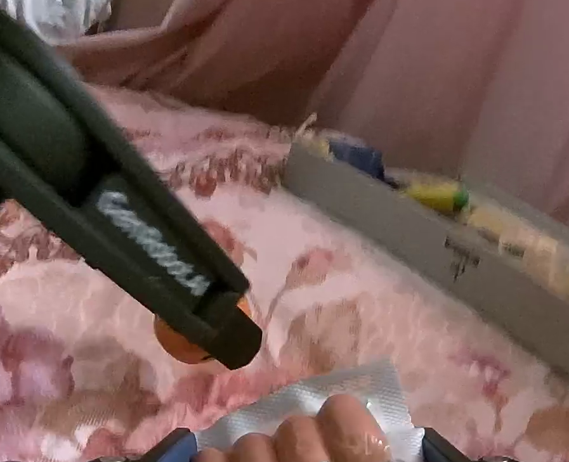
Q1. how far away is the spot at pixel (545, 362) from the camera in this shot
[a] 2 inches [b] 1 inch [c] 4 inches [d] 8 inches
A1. d

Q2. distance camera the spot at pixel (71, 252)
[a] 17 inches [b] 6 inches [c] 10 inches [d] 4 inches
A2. c

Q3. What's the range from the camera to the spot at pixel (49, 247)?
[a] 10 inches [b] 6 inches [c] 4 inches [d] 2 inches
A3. a

